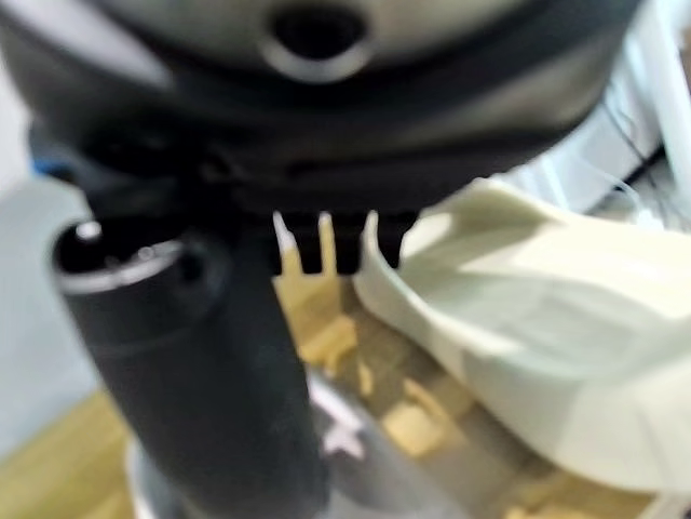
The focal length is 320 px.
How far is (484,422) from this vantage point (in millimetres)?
138

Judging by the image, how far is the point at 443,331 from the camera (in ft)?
0.45

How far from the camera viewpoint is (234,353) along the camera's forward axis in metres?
0.07

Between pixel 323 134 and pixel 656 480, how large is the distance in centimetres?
15.7

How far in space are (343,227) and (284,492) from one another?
0.08 metres

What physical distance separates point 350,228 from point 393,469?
0.294 ft

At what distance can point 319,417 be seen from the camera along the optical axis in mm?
122

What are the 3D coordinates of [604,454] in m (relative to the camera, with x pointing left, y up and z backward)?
(-0.089, -0.063, -0.110)

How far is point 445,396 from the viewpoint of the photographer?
15.5 cm

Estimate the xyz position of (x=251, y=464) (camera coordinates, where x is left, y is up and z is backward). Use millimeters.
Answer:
(23, -48, -81)

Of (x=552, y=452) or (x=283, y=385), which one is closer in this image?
(x=283, y=385)

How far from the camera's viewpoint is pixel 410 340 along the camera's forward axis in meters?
0.17

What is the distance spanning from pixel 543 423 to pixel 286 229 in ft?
0.37

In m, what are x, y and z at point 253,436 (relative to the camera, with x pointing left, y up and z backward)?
(0.021, -0.039, -0.077)

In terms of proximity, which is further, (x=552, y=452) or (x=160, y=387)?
(x=552, y=452)

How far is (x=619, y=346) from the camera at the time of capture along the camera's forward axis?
0.12m

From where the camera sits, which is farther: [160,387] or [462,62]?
[160,387]

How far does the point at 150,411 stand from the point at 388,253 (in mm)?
86

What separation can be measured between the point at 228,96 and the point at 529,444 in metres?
0.15

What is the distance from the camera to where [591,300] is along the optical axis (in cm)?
13.6

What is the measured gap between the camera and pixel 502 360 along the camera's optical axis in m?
0.12

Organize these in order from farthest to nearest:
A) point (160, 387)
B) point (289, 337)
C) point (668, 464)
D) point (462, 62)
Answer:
point (668, 464), point (289, 337), point (160, 387), point (462, 62)

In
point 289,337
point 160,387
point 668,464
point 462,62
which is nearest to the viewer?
point 462,62
